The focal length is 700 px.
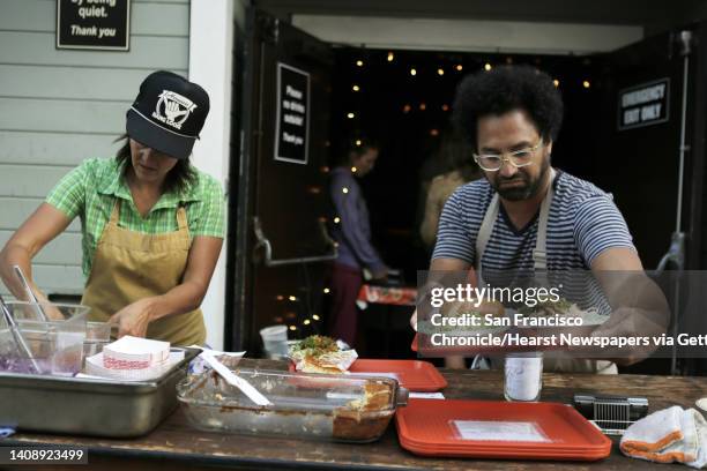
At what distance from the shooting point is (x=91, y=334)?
191 centimetres

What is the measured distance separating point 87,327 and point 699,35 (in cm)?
395

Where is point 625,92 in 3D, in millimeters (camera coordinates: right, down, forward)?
(1958, -1027, 5059)

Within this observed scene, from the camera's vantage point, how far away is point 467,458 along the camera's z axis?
60.0 inches

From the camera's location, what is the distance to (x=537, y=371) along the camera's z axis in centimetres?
196

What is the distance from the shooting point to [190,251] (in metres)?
2.65

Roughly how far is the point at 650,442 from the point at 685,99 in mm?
3381

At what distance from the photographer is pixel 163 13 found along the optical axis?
398cm

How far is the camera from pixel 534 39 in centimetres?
516

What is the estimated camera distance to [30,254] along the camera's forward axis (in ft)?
8.14

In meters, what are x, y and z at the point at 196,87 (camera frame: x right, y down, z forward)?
(-0.54, -0.51, 2.43)

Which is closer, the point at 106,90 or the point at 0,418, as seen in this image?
the point at 0,418

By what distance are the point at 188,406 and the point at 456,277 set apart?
111cm

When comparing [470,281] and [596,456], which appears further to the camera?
[470,281]

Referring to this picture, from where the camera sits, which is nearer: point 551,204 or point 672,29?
point 551,204

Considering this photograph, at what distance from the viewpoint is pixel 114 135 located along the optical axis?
159 inches

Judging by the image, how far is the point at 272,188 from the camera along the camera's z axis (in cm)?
459

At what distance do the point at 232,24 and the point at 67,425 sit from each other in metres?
3.12

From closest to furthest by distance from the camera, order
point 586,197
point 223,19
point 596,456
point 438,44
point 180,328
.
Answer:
point 596,456
point 586,197
point 180,328
point 223,19
point 438,44

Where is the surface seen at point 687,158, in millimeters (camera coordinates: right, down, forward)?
(2076, -477, 4363)

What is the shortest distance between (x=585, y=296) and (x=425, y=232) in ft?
11.7

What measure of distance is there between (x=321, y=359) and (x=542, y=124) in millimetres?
1072

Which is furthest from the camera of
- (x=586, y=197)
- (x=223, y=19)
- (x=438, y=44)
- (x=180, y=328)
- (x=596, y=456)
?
(x=438, y=44)
